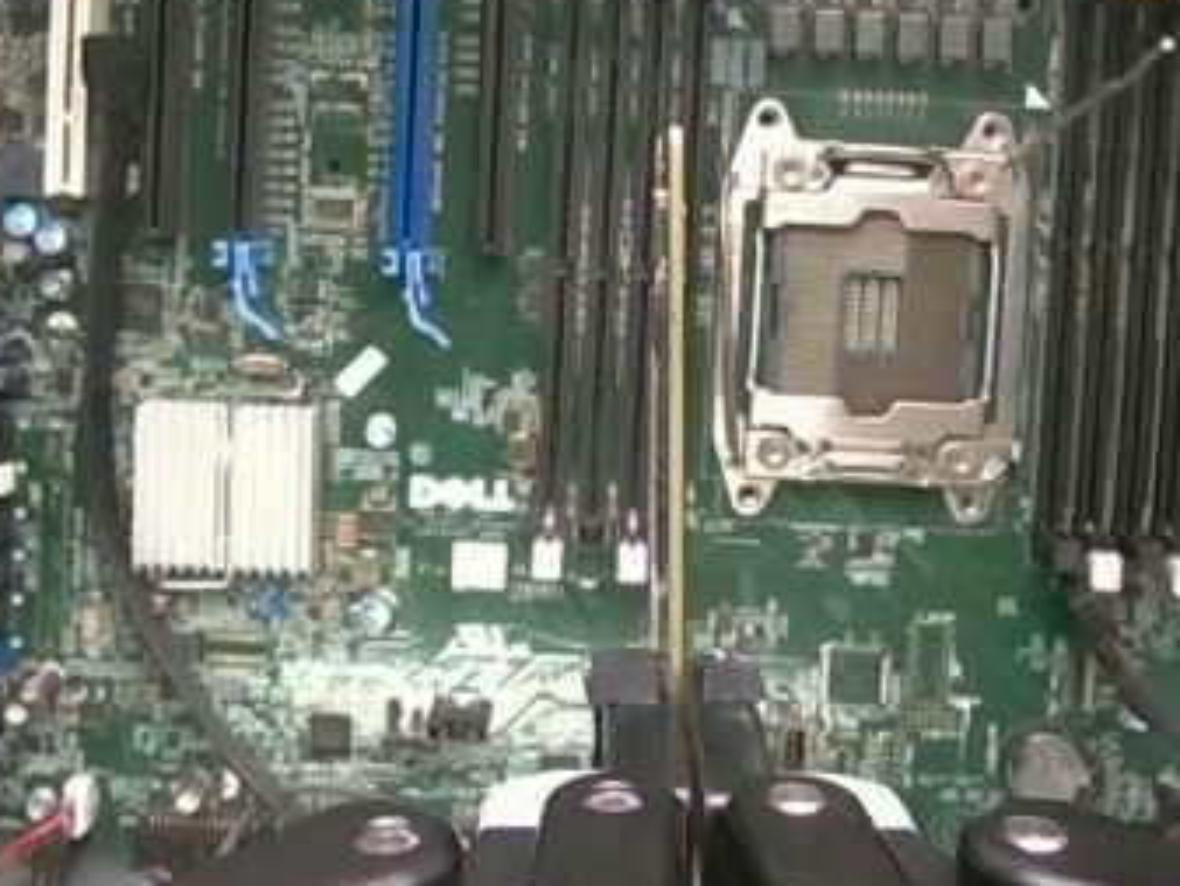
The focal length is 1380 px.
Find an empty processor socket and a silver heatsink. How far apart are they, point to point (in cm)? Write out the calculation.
Empty processor socket: at (873, 309), depth ≈ 34.4 cm
Silver heatsink: at (229, 485), depth ≈ 34.0 cm
Gap across the image ≈ 16.5 cm
Depth gap = 34.4 - 34.0 = 0.4 cm
Total distance = √(gap across the image² + depth gap²) = √(16.5² + 0.4²) = 16.5 cm
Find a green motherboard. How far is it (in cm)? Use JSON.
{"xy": [309, 260], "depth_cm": 34.5}
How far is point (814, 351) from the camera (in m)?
0.344
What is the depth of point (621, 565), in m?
0.335
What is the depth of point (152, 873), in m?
0.350
